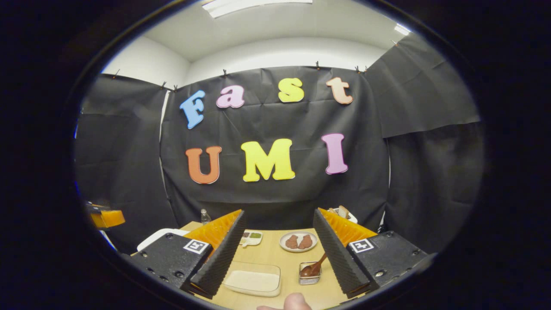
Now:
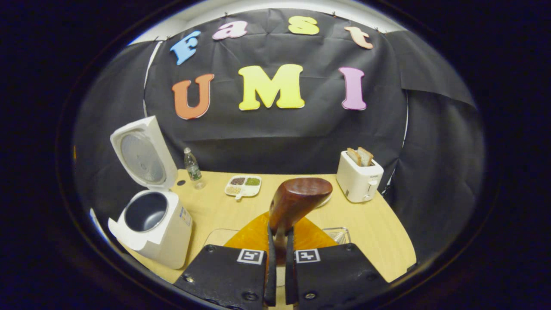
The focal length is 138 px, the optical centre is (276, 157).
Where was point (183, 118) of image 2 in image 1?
[197, 182]
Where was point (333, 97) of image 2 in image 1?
[318, 166]
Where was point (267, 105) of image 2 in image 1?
[265, 177]
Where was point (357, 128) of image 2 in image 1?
[342, 187]
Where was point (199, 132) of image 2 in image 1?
[211, 195]
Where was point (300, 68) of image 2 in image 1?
[290, 142]
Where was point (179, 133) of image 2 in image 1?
[193, 193]
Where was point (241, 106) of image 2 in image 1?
[245, 178]
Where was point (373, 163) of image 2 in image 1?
[349, 217]
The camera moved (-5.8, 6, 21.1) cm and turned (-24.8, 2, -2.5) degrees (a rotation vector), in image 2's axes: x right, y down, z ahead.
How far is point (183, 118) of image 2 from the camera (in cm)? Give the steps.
In image 1: (197, 182)
Lens distortion: too large to triangulate
Estimated depth ≈ 68.9 cm
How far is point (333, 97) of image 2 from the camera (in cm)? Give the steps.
In image 1: (318, 166)
Lens distortion: too large to triangulate
Estimated depth ≈ 66.8 cm
